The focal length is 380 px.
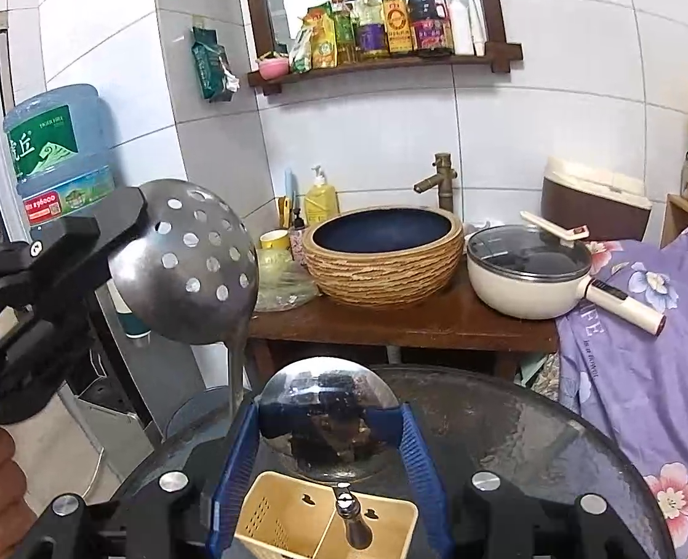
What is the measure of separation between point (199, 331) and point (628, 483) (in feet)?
1.827

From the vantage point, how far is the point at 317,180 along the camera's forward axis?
1114 millimetres

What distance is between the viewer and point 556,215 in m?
0.814

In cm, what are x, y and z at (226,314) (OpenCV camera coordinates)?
(-3.8, 1.1, 11.8)

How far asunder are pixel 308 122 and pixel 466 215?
0.555 m

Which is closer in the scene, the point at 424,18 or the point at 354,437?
the point at 354,437

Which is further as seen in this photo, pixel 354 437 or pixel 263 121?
pixel 263 121

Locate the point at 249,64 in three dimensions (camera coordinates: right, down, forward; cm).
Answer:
(-28.8, -68.6, 103.7)

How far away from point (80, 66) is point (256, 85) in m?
0.543

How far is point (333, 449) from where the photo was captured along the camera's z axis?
117mm

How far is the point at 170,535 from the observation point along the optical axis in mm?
55

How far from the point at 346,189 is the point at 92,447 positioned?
1204 millimetres

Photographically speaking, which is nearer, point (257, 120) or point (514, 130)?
point (514, 130)

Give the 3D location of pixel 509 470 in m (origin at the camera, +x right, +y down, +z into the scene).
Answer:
(0.227, 0.251, 0.430)

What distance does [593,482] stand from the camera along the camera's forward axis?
372mm

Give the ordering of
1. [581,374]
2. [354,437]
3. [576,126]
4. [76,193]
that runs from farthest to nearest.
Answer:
[576,126] > [76,193] > [581,374] > [354,437]

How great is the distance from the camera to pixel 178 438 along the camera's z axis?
554 millimetres

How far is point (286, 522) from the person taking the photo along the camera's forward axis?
319mm

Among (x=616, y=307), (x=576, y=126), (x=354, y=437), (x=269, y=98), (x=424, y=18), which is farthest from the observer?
(x=269, y=98)

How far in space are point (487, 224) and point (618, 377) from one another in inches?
24.19

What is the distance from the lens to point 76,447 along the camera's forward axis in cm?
90.6

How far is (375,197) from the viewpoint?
45.01 inches

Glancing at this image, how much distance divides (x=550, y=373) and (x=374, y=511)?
58.0cm
